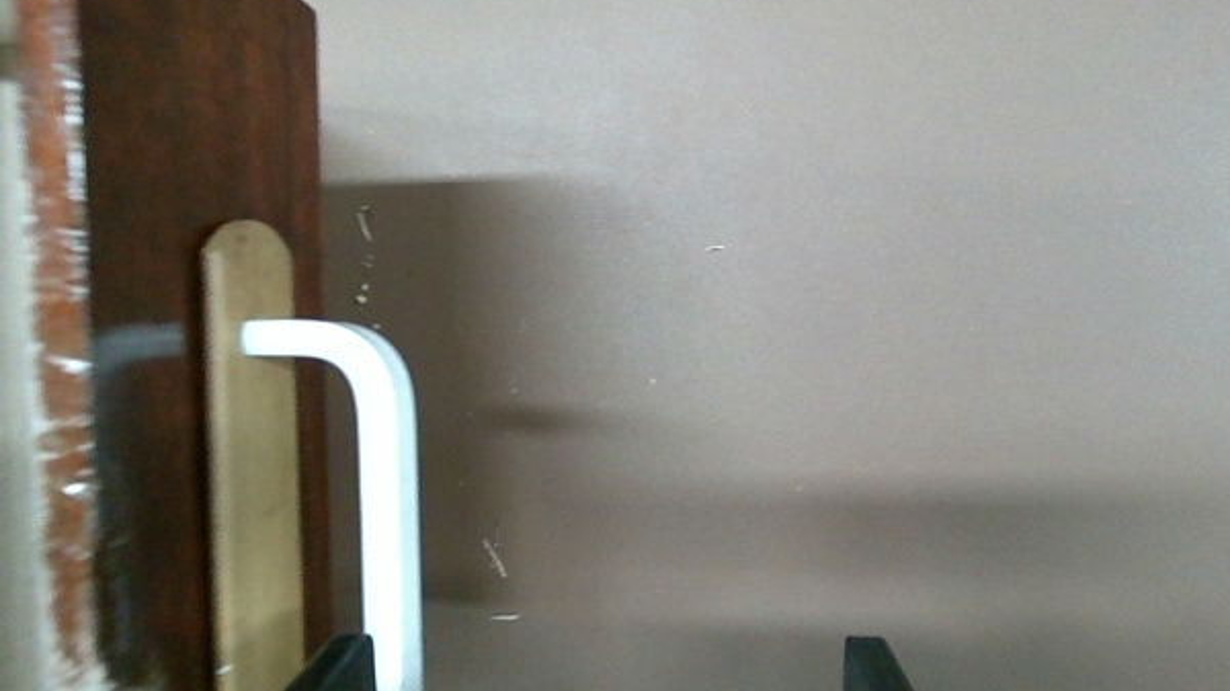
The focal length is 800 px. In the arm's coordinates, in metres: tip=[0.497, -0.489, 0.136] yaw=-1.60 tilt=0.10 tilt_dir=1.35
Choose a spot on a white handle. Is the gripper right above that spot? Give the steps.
White handle: at (388, 534)
Where the gripper would land: (674, 490)
Error right in the image ≈ -0.044 m
Error up in the image ≈ 0.028 m (measured in the arm's xy plane; from this camera angle, the point appears below the landing spot)
Image right, in the arm's axes = (cos(yaw), sin(yaw)) = (cos(-1.60), sin(-1.60)) = (-0.029, -1.000)
Image up, in the arm's axes = (-sin(yaw), cos(yaw)) = (1.000, -0.029)
Move = error right * image right + error up * image up = -0.044 * (-0.029, -1.000) + 0.028 * (1.000, -0.029) = (0.029, 0.043) m
New position = tip + move = (0.497, -0.489) + (0.029, 0.043) = (0.526, -0.446) m
Length of the move = sqrt(0.029^2 + 0.043^2) = 0.052 m
Lined up (within 0.02 m)? 0.052 >= 0.02, so no
